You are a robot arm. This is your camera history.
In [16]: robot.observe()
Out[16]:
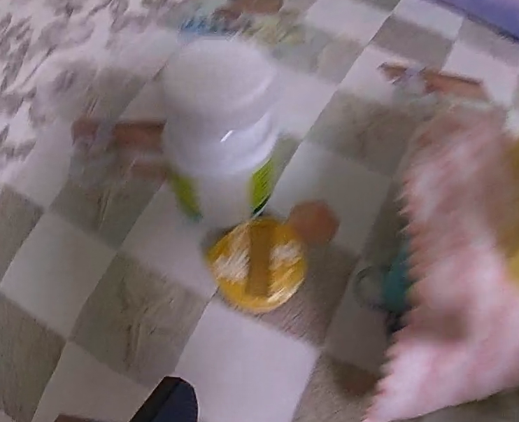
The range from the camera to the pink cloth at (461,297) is 0.13 m.
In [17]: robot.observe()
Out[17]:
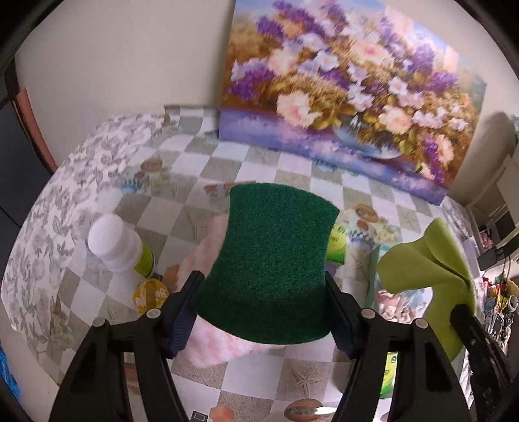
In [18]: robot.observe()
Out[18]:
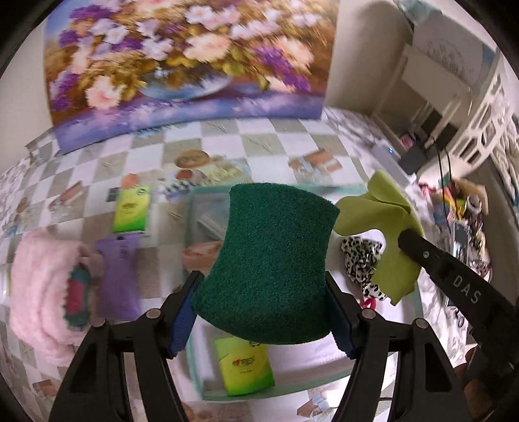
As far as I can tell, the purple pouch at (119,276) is 0.17 m from the camera.
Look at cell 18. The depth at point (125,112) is 0.27 m.
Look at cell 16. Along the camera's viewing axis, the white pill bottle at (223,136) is 0.19 m out.
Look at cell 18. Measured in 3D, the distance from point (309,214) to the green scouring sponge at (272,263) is 0.04 m.
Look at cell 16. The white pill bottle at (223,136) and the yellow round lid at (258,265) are 0.08 m apart.
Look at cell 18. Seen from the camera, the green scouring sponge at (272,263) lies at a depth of 0.10 m.
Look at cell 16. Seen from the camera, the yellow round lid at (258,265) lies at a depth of 0.23 m.
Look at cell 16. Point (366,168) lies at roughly 0.28 m from the camera.
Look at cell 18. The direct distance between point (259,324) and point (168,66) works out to 0.38 m.
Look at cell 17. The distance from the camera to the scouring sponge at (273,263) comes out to 0.10 m.
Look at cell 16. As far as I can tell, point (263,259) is 0.23 m from the camera.
